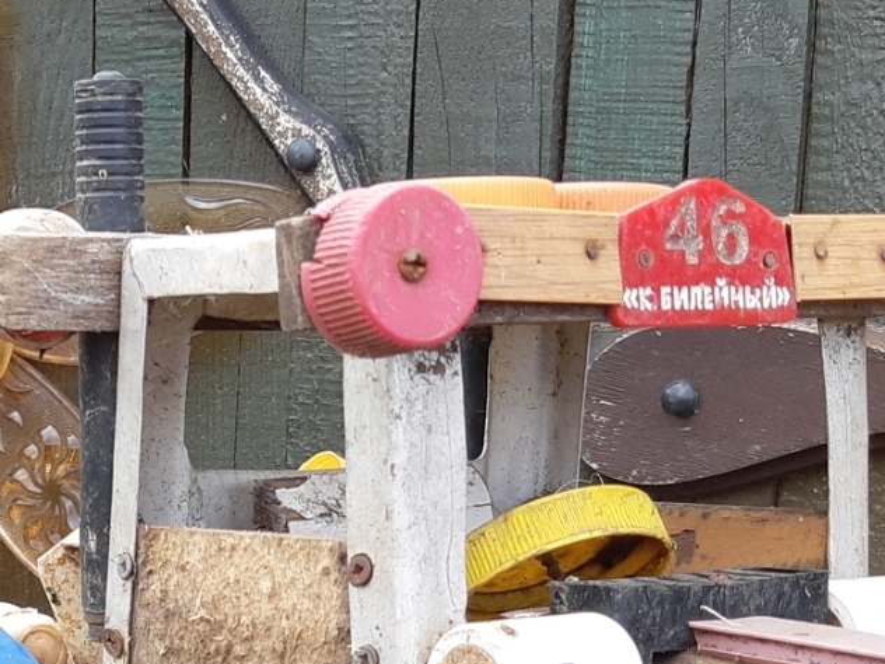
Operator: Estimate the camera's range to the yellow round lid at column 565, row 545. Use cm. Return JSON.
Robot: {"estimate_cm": 81.0}
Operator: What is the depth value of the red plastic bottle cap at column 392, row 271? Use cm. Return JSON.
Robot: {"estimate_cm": 72.0}
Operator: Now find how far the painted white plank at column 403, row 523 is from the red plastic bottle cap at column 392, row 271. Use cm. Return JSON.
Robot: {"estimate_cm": 7.5}
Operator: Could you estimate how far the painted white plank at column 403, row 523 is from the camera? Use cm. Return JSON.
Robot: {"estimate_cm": 76.5}
